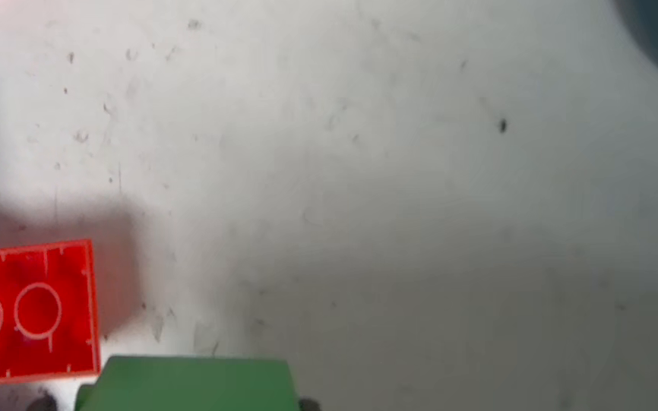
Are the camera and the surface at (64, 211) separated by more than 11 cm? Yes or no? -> Yes
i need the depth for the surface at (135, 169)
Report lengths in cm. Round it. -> 15 cm
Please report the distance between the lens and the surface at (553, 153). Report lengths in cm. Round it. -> 17 cm
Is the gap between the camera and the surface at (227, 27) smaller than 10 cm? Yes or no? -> No
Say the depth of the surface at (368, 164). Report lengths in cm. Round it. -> 16 cm
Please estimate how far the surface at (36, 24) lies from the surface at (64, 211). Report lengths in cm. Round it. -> 6 cm
